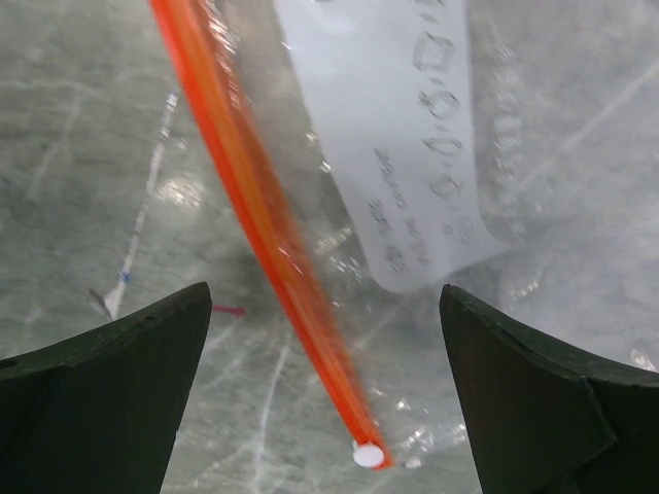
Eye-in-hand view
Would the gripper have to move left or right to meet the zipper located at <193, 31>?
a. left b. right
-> a
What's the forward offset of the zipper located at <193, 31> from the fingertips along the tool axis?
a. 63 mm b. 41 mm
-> b
